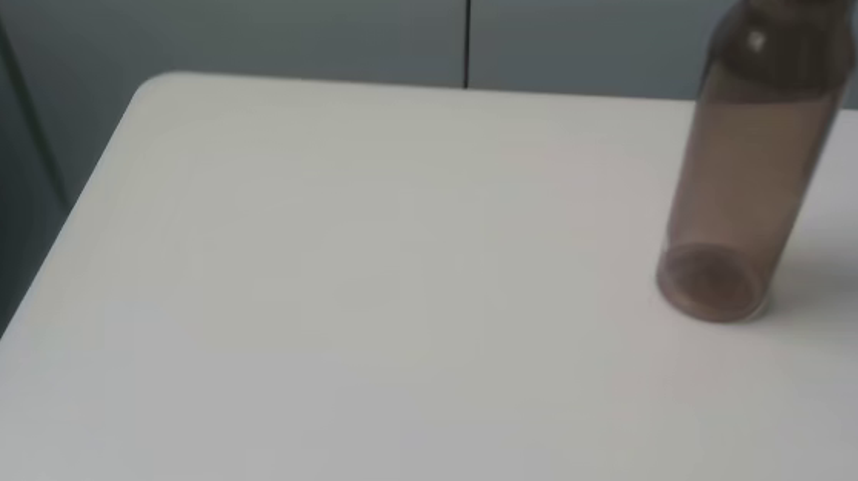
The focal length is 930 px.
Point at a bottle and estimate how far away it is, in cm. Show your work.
Pixel: (784, 53)
Edge pixels: (696, 110), (820, 151)
Size in the image = sqrt((820 - 696)^2 + (151 - 110)^2) = 131 px
Real size: about 5.9 cm
Distance from the camera = focal length * real size / size in the image = 930 * 5.9 / 131 = 41.9 cm
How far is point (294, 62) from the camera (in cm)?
84.4
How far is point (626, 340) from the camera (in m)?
0.52
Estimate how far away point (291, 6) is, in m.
0.81
